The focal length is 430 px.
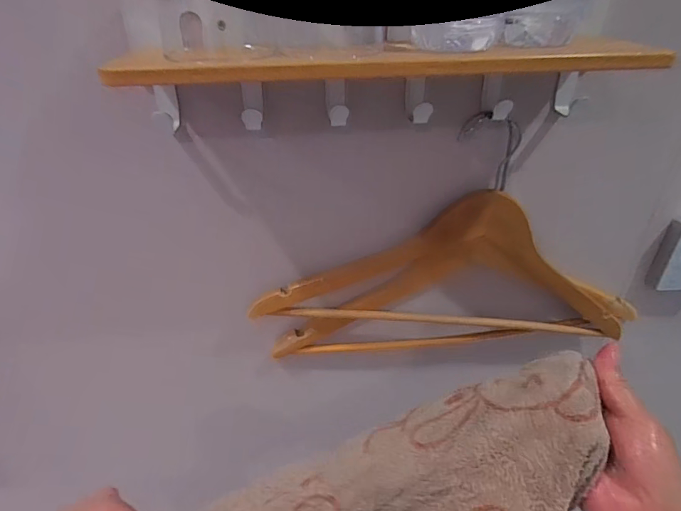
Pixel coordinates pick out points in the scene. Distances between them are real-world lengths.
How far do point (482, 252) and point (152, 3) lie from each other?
35.7 centimetres

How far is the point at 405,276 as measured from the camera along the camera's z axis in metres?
0.46

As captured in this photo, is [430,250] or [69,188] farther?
[69,188]

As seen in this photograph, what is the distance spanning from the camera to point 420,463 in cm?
29.6

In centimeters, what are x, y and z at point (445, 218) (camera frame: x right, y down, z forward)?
(9.9, -3.5, 40.9)

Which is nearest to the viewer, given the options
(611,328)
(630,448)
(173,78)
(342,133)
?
(173,78)

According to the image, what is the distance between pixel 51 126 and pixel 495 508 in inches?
23.16

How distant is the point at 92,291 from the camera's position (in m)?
0.60

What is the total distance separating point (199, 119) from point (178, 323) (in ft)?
1.45

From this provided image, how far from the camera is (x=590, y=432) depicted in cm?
27.9

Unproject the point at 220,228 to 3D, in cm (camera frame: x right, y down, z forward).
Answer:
(-20.4, -4.5, 72.6)

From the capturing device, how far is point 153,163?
0.63m

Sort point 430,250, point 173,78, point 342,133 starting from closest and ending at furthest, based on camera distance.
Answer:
point 173,78
point 342,133
point 430,250

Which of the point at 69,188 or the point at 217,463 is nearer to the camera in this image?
the point at 69,188

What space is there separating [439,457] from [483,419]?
0.134ft

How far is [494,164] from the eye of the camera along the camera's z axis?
1.313 feet

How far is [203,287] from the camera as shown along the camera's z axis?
72.8cm

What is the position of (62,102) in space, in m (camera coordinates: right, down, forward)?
(-0.330, -0.181, 0.508)

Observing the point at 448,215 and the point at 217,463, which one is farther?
the point at 217,463

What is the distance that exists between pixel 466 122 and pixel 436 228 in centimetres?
10.0

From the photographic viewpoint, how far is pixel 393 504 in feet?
0.97

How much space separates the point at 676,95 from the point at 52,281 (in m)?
0.72

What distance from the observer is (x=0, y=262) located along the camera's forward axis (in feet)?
1.56
